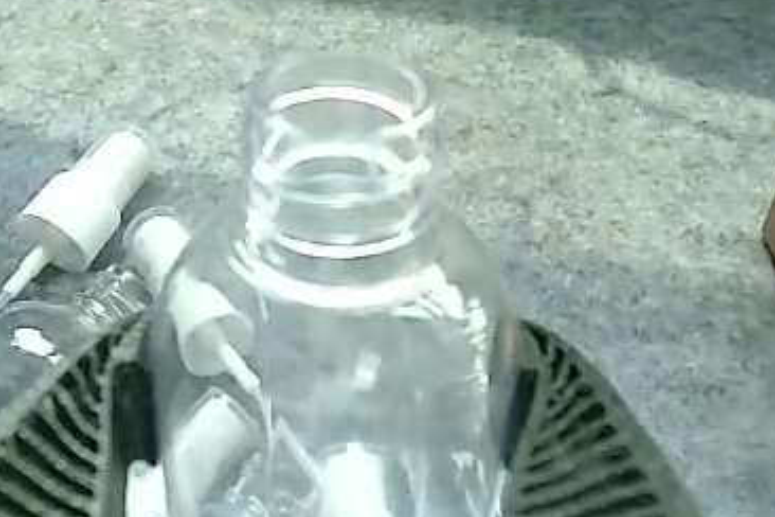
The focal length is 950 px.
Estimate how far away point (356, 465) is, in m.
0.106
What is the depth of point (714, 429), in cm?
22.5
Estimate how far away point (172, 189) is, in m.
0.278
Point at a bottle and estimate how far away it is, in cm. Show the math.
Position in the image: (335, 304)
Edge pixels: (153, 359), (517, 359)
Size in the image = 517 - 153 = 364 px
True size ≈ 4.2 cm
Depth = focal length · true size / size in the image = 950 · 4.2 / 364 = 11.0 cm
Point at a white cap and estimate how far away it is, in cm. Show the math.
Position in the image: (73, 217)
Edge pixels: (43, 255), (137, 129)
Size in the image = √((137 - 43)² + (255 - 129)²) = 157 px
True size ≈ 4.4 cm
Depth = focal length · true size / size in the image = 950 · 4.4 / 157 = 26.6 cm
